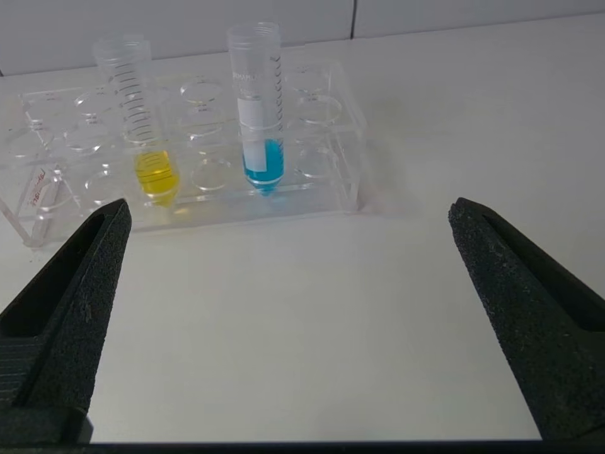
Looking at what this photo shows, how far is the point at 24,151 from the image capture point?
1.139 feet

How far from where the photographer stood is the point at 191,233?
294 millimetres

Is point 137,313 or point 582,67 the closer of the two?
point 137,313

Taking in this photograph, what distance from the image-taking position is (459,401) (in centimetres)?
23.1

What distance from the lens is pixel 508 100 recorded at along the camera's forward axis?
1.339 feet

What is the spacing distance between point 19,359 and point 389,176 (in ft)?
1.002

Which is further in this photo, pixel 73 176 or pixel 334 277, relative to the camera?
pixel 73 176

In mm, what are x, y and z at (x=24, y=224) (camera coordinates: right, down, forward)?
(-215, -2, 293)

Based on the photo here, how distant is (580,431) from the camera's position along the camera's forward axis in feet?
0.246

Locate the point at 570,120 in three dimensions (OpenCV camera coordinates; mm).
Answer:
(241, -97, 392)

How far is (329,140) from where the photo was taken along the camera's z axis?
0.360 m

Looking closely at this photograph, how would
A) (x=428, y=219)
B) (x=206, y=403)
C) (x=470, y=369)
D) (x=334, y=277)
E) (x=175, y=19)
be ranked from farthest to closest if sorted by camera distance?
(x=175, y=19)
(x=428, y=219)
(x=334, y=277)
(x=470, y=369)
(x=206, y=403)

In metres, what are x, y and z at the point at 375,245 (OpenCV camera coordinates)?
(0.051, 0.013, 0.295)

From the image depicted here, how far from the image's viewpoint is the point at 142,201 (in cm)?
30.3

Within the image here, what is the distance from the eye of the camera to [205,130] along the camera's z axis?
1.195 ft

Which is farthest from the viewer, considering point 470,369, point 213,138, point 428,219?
point 213,138

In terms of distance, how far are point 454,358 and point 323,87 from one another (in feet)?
0.927

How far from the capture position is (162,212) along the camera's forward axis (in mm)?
297

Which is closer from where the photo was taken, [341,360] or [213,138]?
[341,360]

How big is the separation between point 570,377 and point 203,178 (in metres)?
0.283

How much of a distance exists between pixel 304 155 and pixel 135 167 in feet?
0.461

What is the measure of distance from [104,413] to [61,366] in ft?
0.575

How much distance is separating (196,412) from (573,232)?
284 mm
